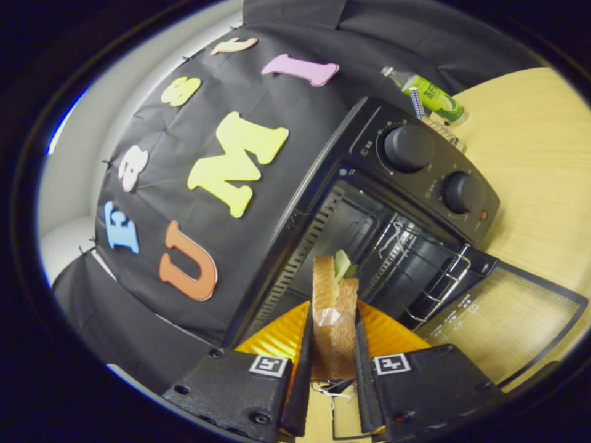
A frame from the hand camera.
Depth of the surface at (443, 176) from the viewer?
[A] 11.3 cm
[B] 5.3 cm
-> [A] 11.3 cm
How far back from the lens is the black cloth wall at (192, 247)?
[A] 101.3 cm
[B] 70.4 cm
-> [B] 70.4 cm
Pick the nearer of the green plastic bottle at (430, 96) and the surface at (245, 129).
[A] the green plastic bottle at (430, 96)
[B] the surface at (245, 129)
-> [A] the green plastic bottle at (430, 96)
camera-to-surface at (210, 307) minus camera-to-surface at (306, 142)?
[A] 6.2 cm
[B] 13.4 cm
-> [B] 13.4 cm
